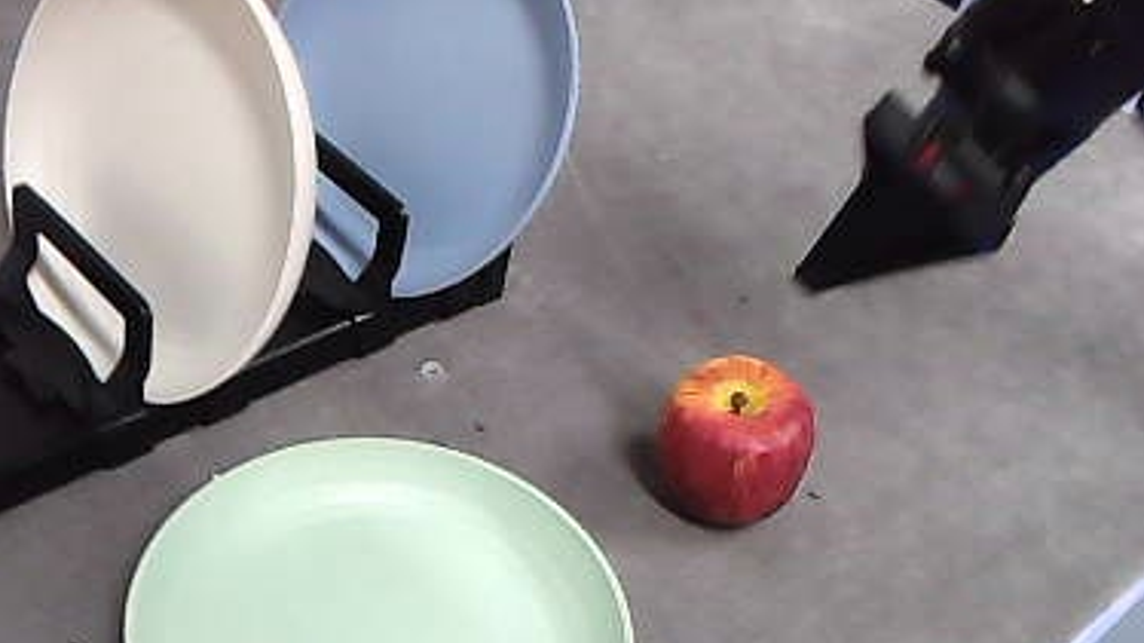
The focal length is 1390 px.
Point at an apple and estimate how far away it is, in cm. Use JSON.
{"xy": [738, 424], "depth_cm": 61.2}
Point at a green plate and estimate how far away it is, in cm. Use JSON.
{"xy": [411, 571], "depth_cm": 59.1}
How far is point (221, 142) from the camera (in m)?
0.60
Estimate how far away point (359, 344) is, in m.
0.69
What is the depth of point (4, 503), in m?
0.58
